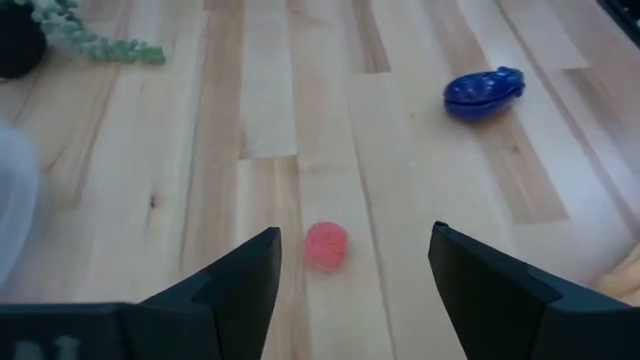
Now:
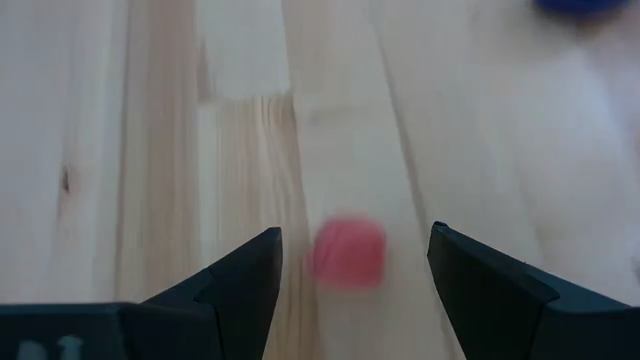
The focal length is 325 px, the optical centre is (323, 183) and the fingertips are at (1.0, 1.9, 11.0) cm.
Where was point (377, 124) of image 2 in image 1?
[348, 177]
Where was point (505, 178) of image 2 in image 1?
[425, 210]
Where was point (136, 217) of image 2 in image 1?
[196, 225]
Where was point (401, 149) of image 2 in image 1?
[362, 192]
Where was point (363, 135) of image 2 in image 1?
[340, 182]
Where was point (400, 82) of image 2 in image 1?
[364, 153]
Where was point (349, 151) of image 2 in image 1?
[331, 191]
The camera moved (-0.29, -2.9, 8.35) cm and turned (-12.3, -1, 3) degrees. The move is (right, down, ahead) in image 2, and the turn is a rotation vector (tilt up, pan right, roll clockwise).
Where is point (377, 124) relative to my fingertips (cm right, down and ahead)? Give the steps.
Same point in image 1: (348, 177)
Lens distortion: small
With the camera's turn undone = (348, 177) rotated by (12.3, 1, -3) degrees = (352, 104)
Disparity in x = 352 − 377 = -25 px
Pixels from centre = 352 − 323 = 29 px
Depth = (focal length × move right − pixels from centre × move ahead) ÷ disparity = (325 × (-0.29) − 29 × 8.35) ÷ (-25) = (-94.25 − 242.15) ÷ (-25) = -336.4 ÷ (-25) = 13.5 cm
Right of the camera = (x − centre x) × depth ÷ focal length = (377 − 323) × 13.5 ÷ 325 = 2.2 cm
Down from the camera = (y − centre y) × depth ÷ focal length = (124 − 183) × 13.5 ÷ 325 = -2.5 cm
Offset = (right, down, depth) − fingertips = (2.2, -2.5, 13.5) − (1.0, 1.9, 11.0) = (1.2, -4.4, 2.5) cm
Between the fingers? no
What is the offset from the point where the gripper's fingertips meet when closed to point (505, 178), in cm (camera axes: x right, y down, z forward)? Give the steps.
Same point in image 1: (425, 210)
Lens distortion: small
With the camera's turn undone = (425, 210) rotated by (12.3, 1, -3) degrees = (431, 134)
Disparity in x = 431 − 505 = -74 px
Pixels from centre = 431 − 323 = 108 px
Depth = (focal length × move right − pixels from centre × move ahead) ÷ disparity = (325 × (-0.29) − 108 × 8.35) ÷ (-74) = (-94.25 − 901.8) ÷ (-74) = -996.05 ÷ (-74) = 13.5 cm
Right of the camera = (x − centre x) × depth ÷ focal length = (505 − 323) × 13.5 ÷ 325 = 7.6 cm
Down from the camera = (y − centre y) × depth ÷ focal length = (178 − 183) × 13.5 ÷ 325 = -0.2 cm
Offset = (right, down, depth) − fingertips = (7.6, -0.2, 13.5) − (1.0, 1.9, 11.0) = (6.6, -2.1, 2.5) cm
Between the fingers? no
